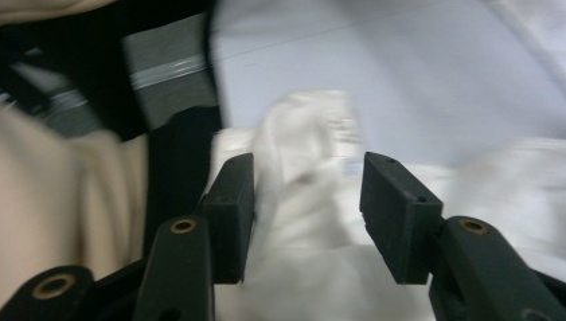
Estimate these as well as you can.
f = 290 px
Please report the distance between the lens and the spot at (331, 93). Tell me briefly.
The camera is 18.5 centimetres from the spot at (331, 93).

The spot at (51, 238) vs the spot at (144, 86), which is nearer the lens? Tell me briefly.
Closer: the spot at (51, 238)

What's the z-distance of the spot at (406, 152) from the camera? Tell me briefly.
About 15.8 centimetres.

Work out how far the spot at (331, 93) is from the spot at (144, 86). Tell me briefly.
Roughly 117.2 centimetres in a straight line.

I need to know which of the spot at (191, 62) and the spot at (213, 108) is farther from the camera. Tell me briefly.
Probably the spot at (191, 62).

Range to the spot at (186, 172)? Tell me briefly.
Somewhere near 25.9 centimetres.

